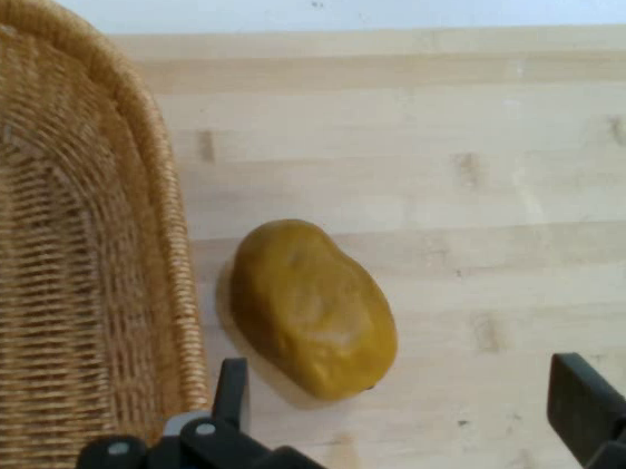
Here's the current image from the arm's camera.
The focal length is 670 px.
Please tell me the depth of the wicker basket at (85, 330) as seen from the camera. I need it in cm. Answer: Around 33.3 cm.
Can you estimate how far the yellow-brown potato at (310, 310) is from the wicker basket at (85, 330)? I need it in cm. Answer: About 11.5 cm apart.
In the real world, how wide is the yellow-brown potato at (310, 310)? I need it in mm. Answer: 60 mm wide.
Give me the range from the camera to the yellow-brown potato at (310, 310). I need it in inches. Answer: Close to 11.7 in.
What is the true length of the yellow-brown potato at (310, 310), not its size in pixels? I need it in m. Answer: About 0.090 m, I think.
